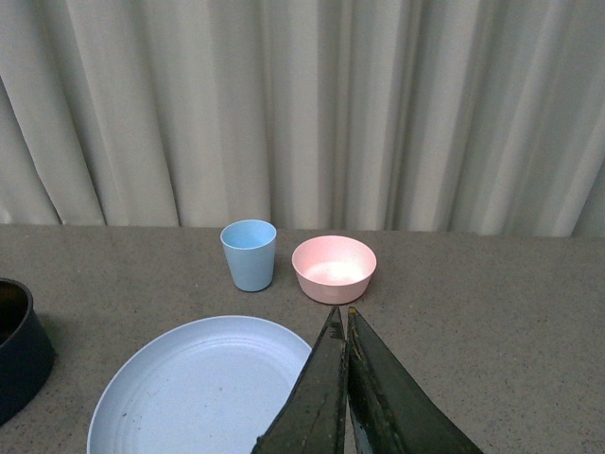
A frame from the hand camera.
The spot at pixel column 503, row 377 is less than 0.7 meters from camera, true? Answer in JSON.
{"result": true}
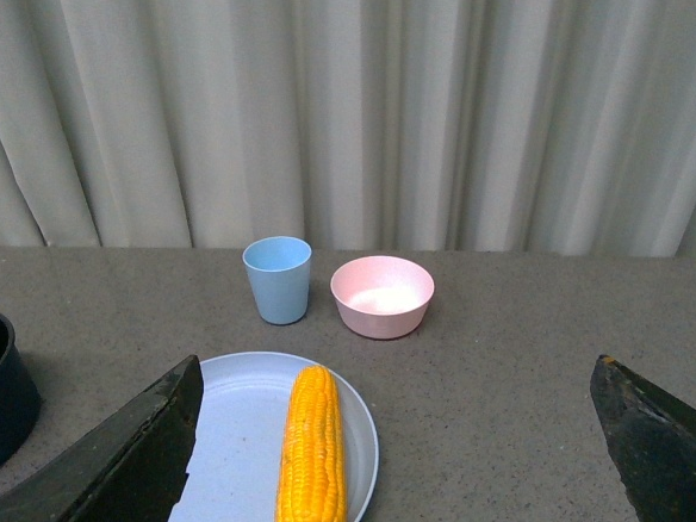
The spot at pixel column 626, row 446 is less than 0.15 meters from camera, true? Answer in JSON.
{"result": true}
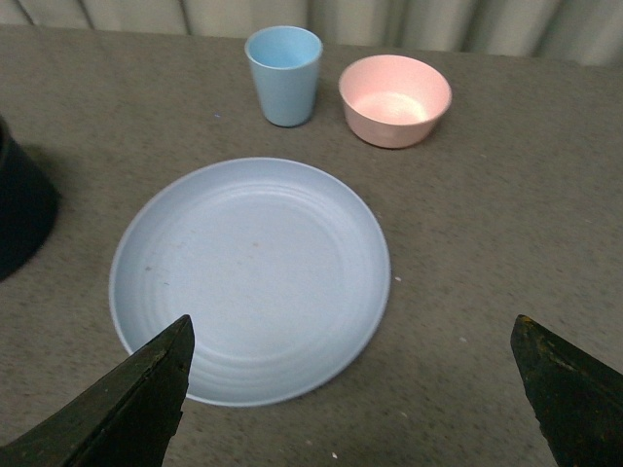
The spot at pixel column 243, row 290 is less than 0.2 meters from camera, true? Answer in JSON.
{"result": false}
